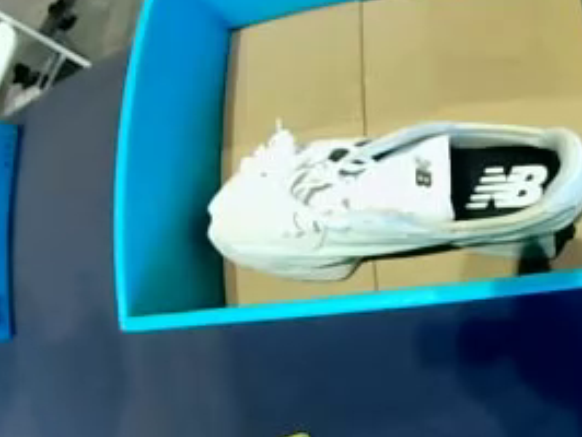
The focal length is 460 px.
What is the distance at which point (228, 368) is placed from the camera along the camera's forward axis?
42.1cm

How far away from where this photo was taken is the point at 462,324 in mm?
341

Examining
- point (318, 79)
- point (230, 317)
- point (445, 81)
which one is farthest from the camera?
point (318, 79)

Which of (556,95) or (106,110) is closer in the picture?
(556,95)

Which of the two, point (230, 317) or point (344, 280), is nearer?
point (230, 317)

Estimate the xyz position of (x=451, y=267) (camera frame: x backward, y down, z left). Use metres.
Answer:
(-0.353, 0.039, -0.129)

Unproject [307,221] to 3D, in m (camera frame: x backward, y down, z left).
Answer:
(-0.310, 0.002, -0.011)

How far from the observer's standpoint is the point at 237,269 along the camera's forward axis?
424 mm

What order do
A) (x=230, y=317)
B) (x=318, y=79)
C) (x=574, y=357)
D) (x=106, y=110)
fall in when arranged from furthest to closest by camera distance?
(x=106, y=110), (x=318, y=79), (x=574, y=357), (x=230, y=317)

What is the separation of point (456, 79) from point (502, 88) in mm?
41

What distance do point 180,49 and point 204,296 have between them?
214 mm

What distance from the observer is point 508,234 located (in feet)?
0.857

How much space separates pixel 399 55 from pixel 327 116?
0.085 metres

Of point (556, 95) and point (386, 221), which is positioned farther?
point (556, 95)

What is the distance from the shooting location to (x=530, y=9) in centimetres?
35.4

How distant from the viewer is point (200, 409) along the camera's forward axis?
43.0 cm

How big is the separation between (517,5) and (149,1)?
1.065 ft

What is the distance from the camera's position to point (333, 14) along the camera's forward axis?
0.428m

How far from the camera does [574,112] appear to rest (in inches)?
12.82

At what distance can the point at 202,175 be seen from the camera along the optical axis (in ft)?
1.375

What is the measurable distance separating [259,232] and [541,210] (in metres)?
0.196

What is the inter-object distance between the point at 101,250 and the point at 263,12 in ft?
1.006

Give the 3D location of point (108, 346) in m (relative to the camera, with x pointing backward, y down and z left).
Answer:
(-0.492, 0.131, 0.221)
